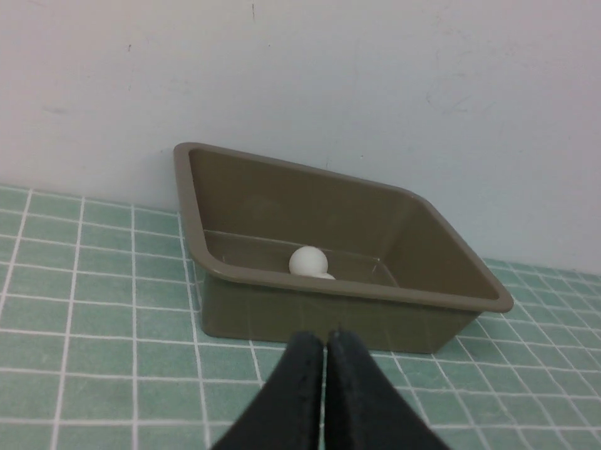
Out of the spot at (284, 242) and the spot at (375, 385), closest to the camera is the spot at (375, 385).
The 3D distance between the spot at (284, 242) and the spot at (126, 287) comes to 20 cm.
Of the spot at (191, 377) and the spot at (398, 349), the one nearer the lens is the spot at (191, 377).
